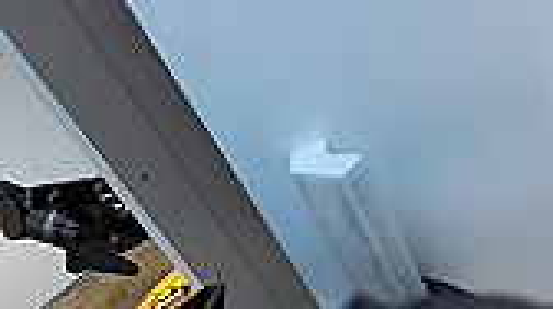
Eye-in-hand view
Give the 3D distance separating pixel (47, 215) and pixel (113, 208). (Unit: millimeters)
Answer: Roughly 68 mm.
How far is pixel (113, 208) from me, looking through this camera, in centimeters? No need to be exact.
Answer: Approximately 36 cm.
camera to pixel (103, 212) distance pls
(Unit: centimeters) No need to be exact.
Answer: It's 35 cm away.
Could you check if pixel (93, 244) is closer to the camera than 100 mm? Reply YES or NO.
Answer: NO
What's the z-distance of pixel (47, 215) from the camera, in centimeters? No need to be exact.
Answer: The camera is 33 cm from pixel (47, 215).
